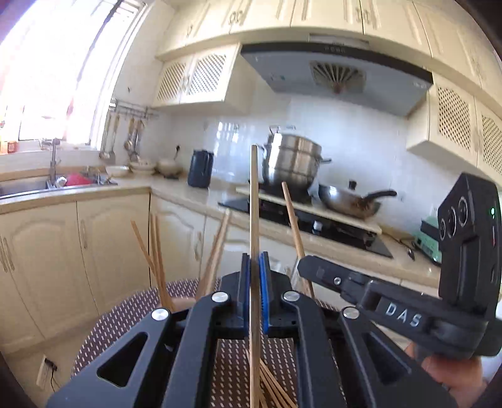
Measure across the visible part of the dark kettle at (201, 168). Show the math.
Physical size ≈ 13.9 cm
Endpoints: (189, 167), (212, 170)
Size in the image = √((212 − 189)² + (170 − 167)²) = 23 px
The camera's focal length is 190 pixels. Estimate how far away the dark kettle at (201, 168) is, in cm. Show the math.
Depth = focal length × physical size / size in the image = 190 × 13.9 / 23 = 114.8 cm
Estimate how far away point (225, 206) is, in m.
0.820
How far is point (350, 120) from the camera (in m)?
0.973
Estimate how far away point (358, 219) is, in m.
0.711
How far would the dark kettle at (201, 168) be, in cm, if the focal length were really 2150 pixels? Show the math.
Depth = focal length × physical size / size in the image = 2150 × 13.9 / 23 = 1299.3 cm
